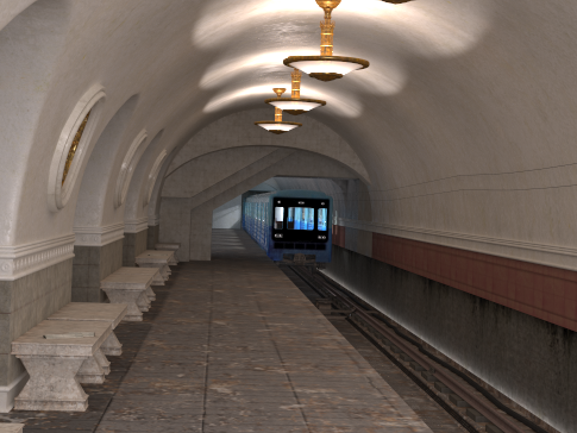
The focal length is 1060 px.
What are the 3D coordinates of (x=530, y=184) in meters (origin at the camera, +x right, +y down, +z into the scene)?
(3.07, -0.41, 13.45)

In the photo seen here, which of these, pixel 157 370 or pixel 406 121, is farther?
pixel 406 121

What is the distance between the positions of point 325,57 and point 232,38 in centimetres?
241

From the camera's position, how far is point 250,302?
17.2 metres

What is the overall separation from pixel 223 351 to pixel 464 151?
627cm

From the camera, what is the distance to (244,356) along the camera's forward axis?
11.2m

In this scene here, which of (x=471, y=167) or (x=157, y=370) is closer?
(x=157, y=370)

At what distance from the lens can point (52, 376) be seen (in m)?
8.06

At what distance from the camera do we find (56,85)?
25.6ft

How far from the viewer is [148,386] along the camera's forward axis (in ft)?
30.2

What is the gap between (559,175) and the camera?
40.1ft

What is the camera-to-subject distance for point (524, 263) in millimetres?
14045

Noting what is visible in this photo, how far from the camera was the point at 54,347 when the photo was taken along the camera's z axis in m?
7.98

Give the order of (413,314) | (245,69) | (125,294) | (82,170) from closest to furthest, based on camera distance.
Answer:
(82,170) < (125,294) < (245,69) < (413,314)

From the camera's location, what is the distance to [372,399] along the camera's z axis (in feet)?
29.5

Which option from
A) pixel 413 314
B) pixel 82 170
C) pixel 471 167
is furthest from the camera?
pixel 413 314

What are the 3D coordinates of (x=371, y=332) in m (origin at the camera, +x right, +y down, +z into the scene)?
(1.74, 2.42, 22.35)

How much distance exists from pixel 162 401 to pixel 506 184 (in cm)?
747

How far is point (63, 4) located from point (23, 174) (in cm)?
168

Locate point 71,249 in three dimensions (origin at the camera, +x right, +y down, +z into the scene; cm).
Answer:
(-227, 34, 1109)

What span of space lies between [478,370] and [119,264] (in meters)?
5.88

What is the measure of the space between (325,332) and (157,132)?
5.83 m

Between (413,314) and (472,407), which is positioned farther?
(413,314)
